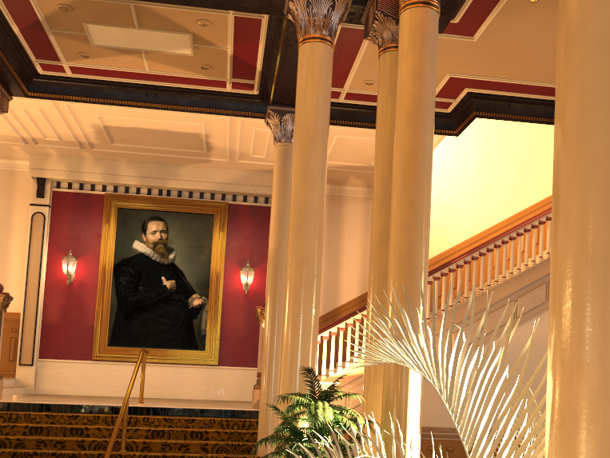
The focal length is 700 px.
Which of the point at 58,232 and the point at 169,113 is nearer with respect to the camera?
the point at 169,113

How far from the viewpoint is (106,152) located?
14.1 metres

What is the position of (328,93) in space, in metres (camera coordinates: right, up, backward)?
(0.22, 1.32, -7.13)

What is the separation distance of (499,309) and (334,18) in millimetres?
6266

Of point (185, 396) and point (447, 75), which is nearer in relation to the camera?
point (447, 75)

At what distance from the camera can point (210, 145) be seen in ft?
44.0

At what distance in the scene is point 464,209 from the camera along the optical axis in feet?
52.1

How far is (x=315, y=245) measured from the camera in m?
6.74

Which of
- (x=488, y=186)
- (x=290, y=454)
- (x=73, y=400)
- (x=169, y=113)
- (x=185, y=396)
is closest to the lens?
(x=290, y=454)

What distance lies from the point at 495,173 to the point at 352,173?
366 centimetres

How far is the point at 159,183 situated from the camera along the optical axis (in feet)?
47.8

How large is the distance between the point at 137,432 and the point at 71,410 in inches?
48.3

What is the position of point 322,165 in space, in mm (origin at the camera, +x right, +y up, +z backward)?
(168, 609, -6936)

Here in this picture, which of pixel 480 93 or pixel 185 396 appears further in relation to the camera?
pixel 185 396

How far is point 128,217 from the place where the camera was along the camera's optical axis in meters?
14.7

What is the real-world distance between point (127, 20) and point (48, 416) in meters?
5.48

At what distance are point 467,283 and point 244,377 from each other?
17.3 feet

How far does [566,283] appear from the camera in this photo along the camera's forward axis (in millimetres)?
1156

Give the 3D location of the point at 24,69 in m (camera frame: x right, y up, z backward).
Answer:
(-3.87, 2.14, -10.05)

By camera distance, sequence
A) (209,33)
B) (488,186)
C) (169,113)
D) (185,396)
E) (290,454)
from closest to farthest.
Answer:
(290,454) < (209,33) < (169,113) < (185,396) < (488,186)

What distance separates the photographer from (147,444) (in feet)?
30.7

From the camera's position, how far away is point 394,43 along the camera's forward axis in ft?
23.8

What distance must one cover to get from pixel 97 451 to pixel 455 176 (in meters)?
10.1
